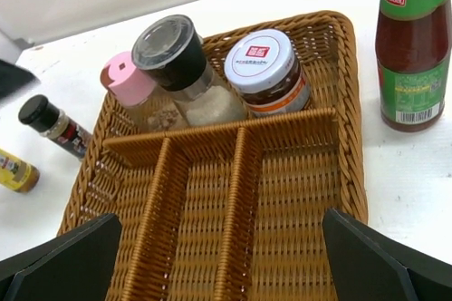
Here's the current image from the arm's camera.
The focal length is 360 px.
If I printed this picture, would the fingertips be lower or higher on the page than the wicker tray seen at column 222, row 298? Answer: The fingertips are higher in the picture.
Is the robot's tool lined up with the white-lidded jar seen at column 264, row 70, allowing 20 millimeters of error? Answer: Nope.
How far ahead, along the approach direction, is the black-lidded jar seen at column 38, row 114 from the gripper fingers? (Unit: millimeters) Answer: 232 millimeters ahead.
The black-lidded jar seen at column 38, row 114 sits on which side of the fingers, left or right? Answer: The answer is left.
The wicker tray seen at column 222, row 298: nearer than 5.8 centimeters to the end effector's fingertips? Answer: Nope.
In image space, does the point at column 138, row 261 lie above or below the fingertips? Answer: The point at column 138, row 261 appears below the fingertips in the frame.
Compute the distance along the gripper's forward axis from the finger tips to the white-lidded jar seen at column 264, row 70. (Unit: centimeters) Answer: The white-lidded jar seen at column 264, row 70 is 17.0 centimeters ahead.
